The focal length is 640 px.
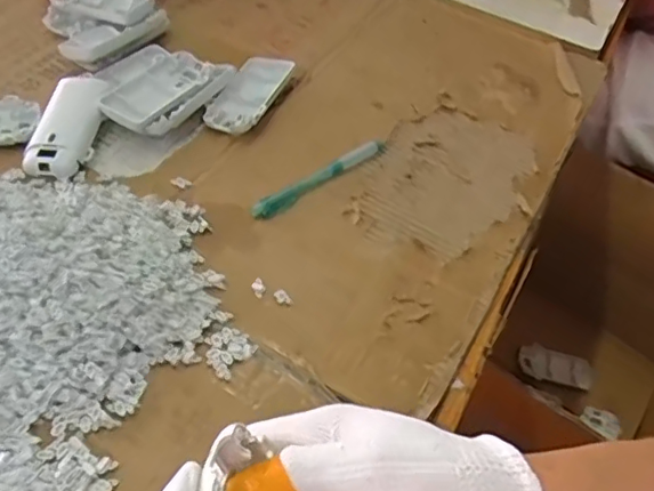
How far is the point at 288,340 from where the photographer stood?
40.7 centimetres

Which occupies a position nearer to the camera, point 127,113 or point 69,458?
point 69,458

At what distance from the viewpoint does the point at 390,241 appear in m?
0.47

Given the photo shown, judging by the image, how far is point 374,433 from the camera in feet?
0.83

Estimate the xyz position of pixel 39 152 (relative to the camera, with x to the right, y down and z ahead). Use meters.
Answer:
(-0.209, -0.068, 0.466)

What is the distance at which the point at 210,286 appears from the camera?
0.42 meters

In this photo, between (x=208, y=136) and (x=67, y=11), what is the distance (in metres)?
0.20

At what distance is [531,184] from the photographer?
0.52 meters

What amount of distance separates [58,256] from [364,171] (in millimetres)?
234

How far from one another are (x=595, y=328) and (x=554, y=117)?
0.41m

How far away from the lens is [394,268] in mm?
451

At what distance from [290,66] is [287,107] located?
36 mm

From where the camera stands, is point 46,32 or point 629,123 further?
point 629,123

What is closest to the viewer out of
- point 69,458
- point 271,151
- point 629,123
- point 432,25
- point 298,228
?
point 69,458

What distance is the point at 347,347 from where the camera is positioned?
0.41m

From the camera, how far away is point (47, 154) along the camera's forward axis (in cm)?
46.6

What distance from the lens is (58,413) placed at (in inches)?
14.19

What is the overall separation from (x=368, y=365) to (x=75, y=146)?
0.27m

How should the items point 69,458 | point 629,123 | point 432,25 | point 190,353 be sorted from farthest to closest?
1. point 629,123
2. point 432,25
3. point 190,353
4. point 69,458

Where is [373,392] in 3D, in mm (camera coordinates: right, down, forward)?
(28, 89, 391)

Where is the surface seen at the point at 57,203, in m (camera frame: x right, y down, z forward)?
(-0.183, -0.028, 0.436)

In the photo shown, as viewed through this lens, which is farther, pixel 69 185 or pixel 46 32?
pixel 46 32

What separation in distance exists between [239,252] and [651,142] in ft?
1.85
